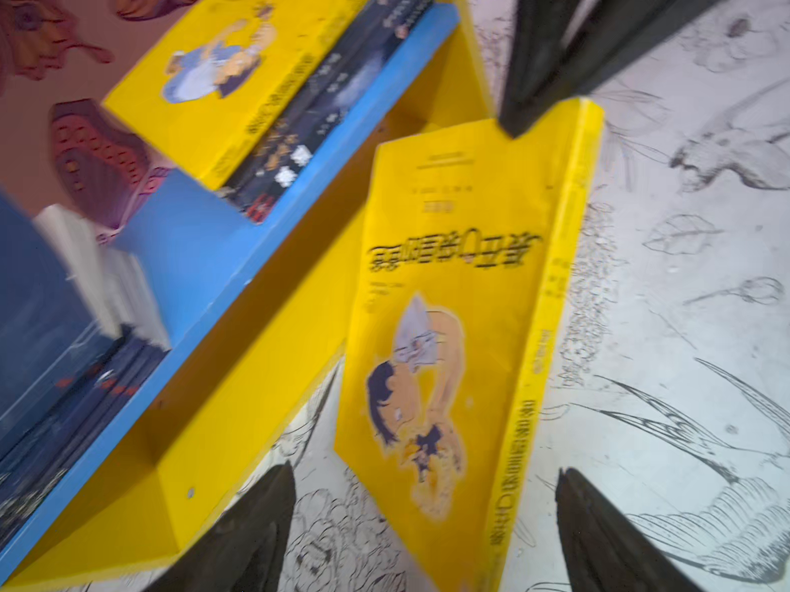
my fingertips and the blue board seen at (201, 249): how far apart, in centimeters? The fingertips are 25.0 centimeters from the blue board seen at (201, 249).
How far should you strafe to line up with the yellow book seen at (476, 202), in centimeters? My estimate is 2.9 centimeters to the right.
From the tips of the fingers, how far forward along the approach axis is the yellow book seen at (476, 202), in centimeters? Approx. 10.7 centimeters.
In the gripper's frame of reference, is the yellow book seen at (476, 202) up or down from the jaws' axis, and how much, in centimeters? The up/down offset of the yellow book seen at (476, 202) from the tool axis, in the gripper's frame, is 5.1 centimeters up.
